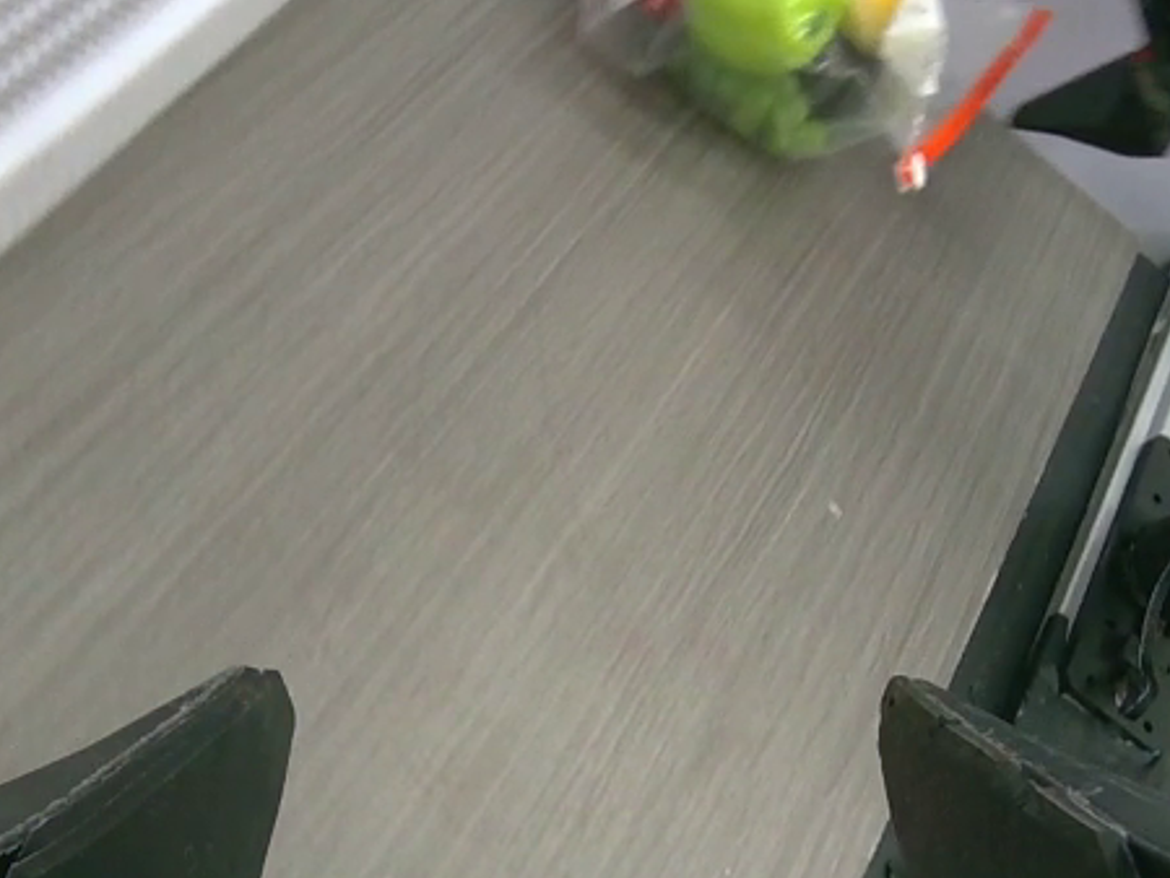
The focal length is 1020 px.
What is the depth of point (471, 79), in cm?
53.8
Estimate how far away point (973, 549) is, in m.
0.548
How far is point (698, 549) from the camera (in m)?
0.487
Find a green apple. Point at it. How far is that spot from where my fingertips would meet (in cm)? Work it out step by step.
Where the fingertips would meet: pixel (579, 692), depth ≈ 14.9 cm
Green apple: pixel (765, 1), depth ≈ 48.8 cm
Ahead = object depth - fingertip depth = 48.8 - 14.9 = 33.9 cm
Right of the fingertips ≈ 8.2 cm
Down from the fingertips ≈ -29.1 cm
Distance = √(ahead² + right² + down²) = √(33.9² + 8.2² + (-29.1)²) = 45.4 cm
